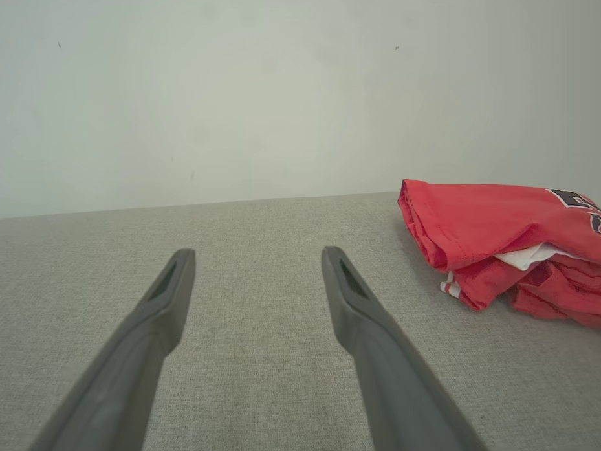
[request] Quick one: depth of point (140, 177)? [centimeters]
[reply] approximately 60.2 centimeters
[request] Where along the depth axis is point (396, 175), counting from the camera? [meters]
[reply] approximately 0.655 meters
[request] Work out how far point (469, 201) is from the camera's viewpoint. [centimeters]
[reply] approximately 31.6 centimeters
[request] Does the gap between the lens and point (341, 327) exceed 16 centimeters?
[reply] nope
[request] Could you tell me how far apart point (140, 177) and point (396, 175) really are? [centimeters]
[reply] approximately 50.4 centimeters
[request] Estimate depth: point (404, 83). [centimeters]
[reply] approximately 58.7 centimeters
